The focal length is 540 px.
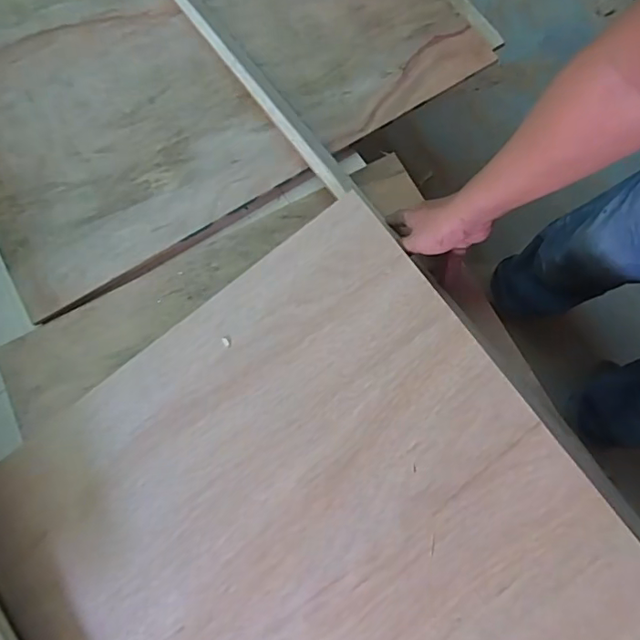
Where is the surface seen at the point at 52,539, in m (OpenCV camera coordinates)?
(-0.295, 0.242, 0.691)

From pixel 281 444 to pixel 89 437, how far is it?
0.780 feet

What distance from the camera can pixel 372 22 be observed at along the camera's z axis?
0.779m

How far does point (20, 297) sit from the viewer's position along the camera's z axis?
0.758 metres

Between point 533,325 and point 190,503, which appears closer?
point 190,503

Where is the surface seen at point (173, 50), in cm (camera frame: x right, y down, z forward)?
(-21.6, -41.0, 80.2)

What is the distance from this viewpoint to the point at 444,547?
0.566 metres

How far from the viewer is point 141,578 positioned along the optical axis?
2.153 feet

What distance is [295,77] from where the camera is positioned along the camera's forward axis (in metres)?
0.771

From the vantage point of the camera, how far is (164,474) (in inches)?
26.04

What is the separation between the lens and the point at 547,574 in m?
0.538

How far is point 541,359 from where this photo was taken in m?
1.132

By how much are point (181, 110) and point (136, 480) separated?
49.5 cm

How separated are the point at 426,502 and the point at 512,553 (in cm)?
9.7

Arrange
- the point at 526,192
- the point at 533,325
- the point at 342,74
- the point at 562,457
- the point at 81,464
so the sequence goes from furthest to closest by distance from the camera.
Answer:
the point at 533,325, the point at 342,74, the point at 81,464, the point at 562,457, the point at 526,192

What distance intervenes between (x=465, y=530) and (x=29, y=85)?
0.838m

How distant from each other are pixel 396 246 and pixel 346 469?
9.93 inches

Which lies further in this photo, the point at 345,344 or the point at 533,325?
the point at 533,325

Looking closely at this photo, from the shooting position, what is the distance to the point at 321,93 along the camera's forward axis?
2.504 ft

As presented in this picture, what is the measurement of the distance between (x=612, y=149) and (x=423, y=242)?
238 mm

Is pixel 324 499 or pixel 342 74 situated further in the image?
pixel 342 74

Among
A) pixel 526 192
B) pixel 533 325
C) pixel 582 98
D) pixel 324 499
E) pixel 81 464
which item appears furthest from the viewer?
pixel 533 325

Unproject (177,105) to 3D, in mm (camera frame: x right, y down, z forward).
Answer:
(-201, -315, 780)
